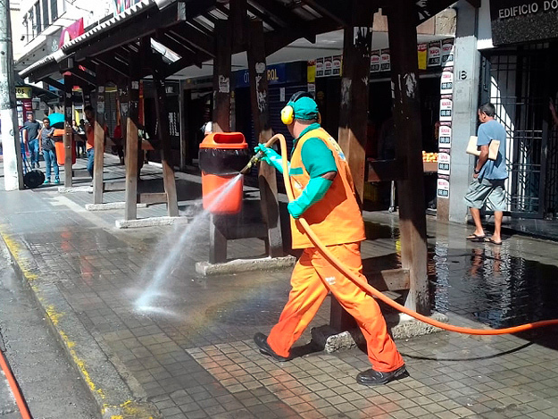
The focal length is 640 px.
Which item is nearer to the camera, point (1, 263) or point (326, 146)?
point (326, 146)

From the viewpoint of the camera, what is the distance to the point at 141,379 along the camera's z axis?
14.6 ft

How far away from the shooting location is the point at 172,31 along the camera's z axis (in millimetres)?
8579

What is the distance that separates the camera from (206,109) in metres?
19.6

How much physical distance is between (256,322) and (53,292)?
234 cm

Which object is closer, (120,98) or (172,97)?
(120,98)

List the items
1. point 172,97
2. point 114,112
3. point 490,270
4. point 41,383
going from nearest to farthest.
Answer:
point 41,383 → point 490,270 → point 172,97 → point 114,112

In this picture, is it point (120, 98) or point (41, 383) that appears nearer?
point (41, 383)

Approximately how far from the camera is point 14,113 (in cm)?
1563

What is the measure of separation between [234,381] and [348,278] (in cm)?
106

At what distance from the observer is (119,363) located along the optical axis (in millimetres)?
4714

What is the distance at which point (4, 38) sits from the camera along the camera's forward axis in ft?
50.0

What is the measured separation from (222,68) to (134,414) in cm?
450

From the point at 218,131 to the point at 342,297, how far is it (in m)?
3.46

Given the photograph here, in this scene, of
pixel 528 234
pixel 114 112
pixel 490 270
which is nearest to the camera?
pixel 490 270

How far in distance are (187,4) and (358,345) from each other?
13.5 feet

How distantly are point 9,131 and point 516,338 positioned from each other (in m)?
13.7

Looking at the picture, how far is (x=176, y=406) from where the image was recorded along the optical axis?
4.04 metres

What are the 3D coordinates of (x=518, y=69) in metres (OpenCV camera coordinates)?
(3.81, -2.23, 10.26)

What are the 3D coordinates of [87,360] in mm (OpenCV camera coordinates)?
(-1424, 1125, 4763)

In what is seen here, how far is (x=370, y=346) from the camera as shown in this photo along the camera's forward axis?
4296 mm

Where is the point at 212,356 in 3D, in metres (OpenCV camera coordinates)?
(-0.51, 1.11, 4.84)

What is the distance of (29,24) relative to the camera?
126ft
